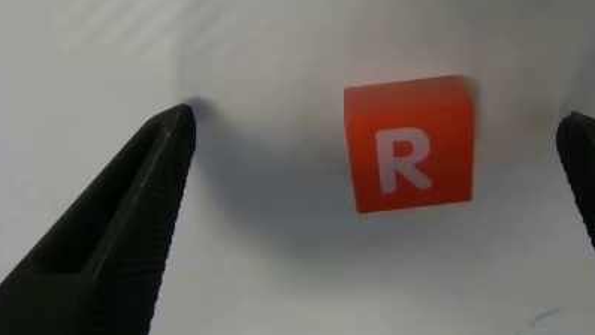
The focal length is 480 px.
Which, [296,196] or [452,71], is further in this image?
[296,196]

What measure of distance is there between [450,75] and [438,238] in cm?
5.2

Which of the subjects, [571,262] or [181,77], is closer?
[181,77]

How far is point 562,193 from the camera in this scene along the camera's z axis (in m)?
0.133

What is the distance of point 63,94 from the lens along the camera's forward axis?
0.128 metres

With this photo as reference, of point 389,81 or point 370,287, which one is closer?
point 389,81

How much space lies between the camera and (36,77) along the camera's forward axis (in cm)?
12.6

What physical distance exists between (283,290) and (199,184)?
4.6 cm

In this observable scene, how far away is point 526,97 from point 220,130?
80 mm

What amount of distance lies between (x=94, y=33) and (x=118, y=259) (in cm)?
6.2

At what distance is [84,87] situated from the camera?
12.6 centimetres

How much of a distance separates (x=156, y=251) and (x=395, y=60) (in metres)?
0.070

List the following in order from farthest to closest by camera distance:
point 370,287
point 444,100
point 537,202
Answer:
point 370,287 > point 537,202 > point 444,100

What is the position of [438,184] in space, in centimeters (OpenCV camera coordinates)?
(3.5, 0.4, 11.6)

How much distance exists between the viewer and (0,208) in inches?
5.85

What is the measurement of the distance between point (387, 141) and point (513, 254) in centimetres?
6.7

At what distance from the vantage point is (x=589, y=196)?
0.101 metres

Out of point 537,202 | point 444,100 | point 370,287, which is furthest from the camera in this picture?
point 370,287

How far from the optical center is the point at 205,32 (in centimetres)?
11.6

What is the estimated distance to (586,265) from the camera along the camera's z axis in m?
0.146

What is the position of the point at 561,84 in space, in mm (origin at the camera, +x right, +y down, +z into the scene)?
(67, -21, 117)

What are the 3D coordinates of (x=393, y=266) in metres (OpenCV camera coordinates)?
(0.031, 0.031, 0.151)

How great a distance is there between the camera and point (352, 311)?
6.39 inches
